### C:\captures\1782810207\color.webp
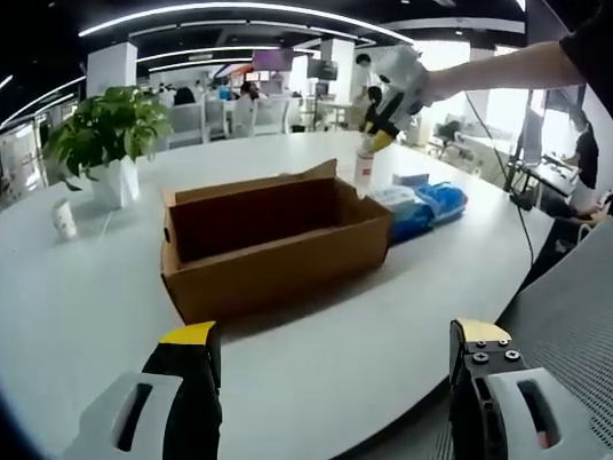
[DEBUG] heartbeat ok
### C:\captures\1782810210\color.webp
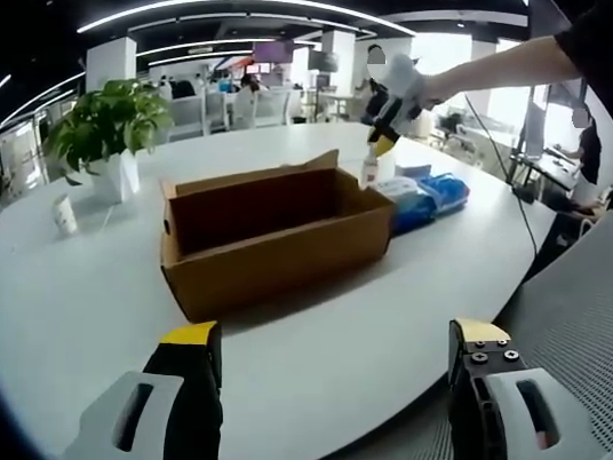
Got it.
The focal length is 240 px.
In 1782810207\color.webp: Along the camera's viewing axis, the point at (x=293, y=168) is 2 feet out.
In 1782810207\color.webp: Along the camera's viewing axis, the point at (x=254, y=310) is 1 foot out.
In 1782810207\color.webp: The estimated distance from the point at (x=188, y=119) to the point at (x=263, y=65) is 5 feet.
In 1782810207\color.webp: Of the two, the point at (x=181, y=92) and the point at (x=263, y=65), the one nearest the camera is the point at (x=181, y=92).
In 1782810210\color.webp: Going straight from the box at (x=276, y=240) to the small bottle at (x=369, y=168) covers 1 foot.
